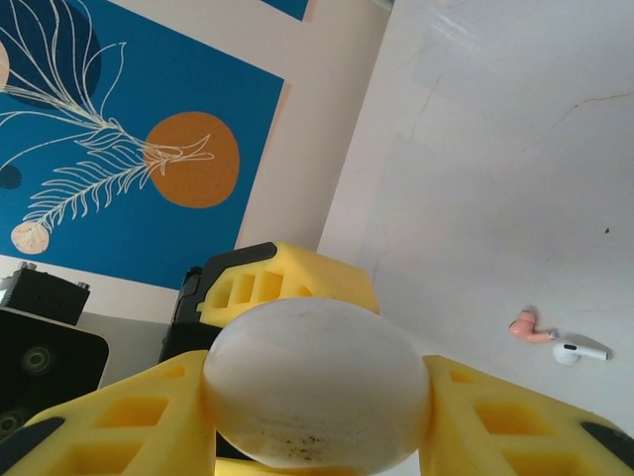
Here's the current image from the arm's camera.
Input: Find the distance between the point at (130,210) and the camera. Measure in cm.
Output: About 63 centimetres.
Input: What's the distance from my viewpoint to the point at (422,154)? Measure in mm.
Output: About 484 millimetres.
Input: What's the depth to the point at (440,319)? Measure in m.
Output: About 0.39 metres.
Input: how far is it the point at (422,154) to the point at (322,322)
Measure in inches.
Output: About 17 inches.
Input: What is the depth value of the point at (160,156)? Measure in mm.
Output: About 635 millimetres.
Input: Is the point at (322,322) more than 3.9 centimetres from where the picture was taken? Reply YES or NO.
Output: YES.
